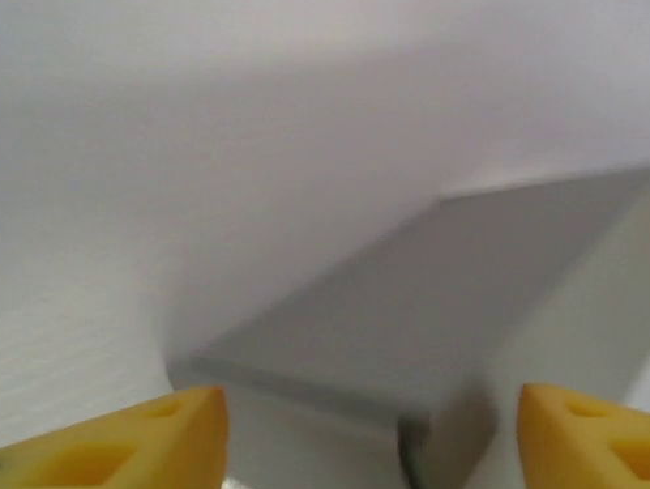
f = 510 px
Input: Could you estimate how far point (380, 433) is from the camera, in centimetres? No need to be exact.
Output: Its depth is about 10 centimetres.
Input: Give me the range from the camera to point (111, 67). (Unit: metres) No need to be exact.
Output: Roughly 0.16 metres from the viewpoint.
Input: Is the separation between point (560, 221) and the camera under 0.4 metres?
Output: yes
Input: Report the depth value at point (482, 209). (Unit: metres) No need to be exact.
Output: Maybe 0.22 metres.
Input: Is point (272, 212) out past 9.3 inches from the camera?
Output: no
